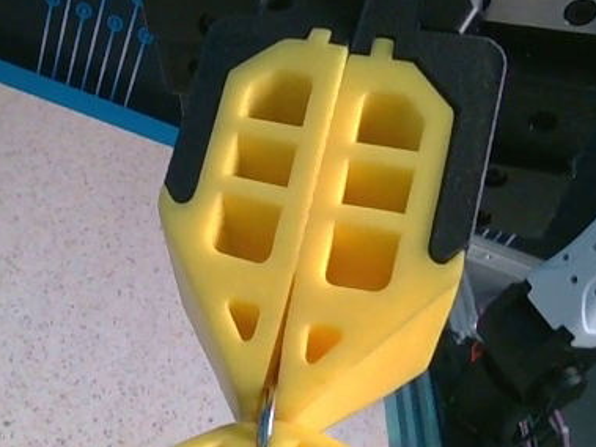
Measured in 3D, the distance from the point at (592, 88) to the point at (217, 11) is 0.079 metres.
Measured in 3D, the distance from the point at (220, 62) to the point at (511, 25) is 0.062 metres.
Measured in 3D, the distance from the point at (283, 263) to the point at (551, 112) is 0.076 metres.
